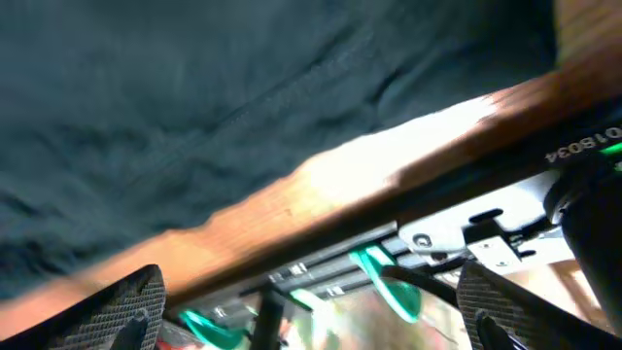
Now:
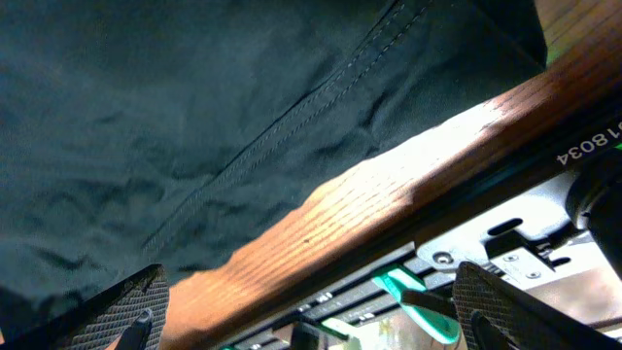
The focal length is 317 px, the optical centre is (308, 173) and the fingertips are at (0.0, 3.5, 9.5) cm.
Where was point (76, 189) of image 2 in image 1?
[53, 131]
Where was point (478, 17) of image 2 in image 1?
[503, 7]
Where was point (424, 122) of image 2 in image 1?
[431, 105]
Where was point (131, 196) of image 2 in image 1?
[111, 144]
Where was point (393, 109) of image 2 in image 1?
[403, 88]
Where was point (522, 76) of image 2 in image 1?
[534, 72]
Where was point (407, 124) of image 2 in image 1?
[414, 105]
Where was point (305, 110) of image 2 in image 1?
[315, 75]
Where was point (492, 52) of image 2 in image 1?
[509, 43]
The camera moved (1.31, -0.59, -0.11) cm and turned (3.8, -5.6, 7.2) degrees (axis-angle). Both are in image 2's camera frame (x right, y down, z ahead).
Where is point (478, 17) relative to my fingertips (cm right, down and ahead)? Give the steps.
Same point in image 1: (503, 7)
Lens distortion: small
Without the rotation = (503, 7) rotated by (-3.8, 5.6, -7.2) degrees = (518, -2)
Parallax in x = 518 - 478 = 40 px
Pixels from centre = 518 - 308 = 210 px
Depth = (focal length * move right - pixels from centre * move ahead) / parallax = (317 * 1.31 - 210 * (-0.11)) / 40 = (415.27 - (-23.1)) / 40 = 438.37 / 40 = 11.0 cm
Right of the camera = (x - centre x) * depth / focal length = (478 - 308) * 11.0 / 317 = 5.9 cm
Down from the camera = (y - centre y) * depth / focal length = (17 - 173) * 11.0 / 317 = -5.4 cm
From the fingertips = (right, down, depth) - fingertips = (5.9, -5.4, 11.0) - (0.0, 3.5, 9.5) = (5.9, -8.9, 1.5) cm
Would closing now pinch that exact spot? no
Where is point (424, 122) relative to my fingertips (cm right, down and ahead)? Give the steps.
Same point in image 1: (431, 105)
Lens distortion: small
Without the rotation = (431, 105) rotated by (-3.8, 5.6, -7.2) degrees = (457, 107)
Parallax in x = 457 - 424 = 33 px
Pixels from centre = 457 - 308 = 149 px
Depth = (focal length * move right - pixels from centre * move ahead) / parallax = (317 * 1.31 - 149 * (-0.11)) / 33 = (415.27 - (-16.39)) / 33 = 431.66 / 33 = 13.1 cm
Right of the camera = (x - centre x) * depth / focal length = (424 - 308) * 13.1 / 317 = 4.8 cm
Down from the camera = (y - centre y) * depth / focal length = (122 - 173) * 13.1 / 317 = -2.1 cm
From the fingertips = (right, down, depth) - fingertips = (4.8, -2.1, 13.1) - (0.0, 3.5, 9.5) = (4.8, -5.6, 3.6) cm
Would closing now pinch that exact spot? no
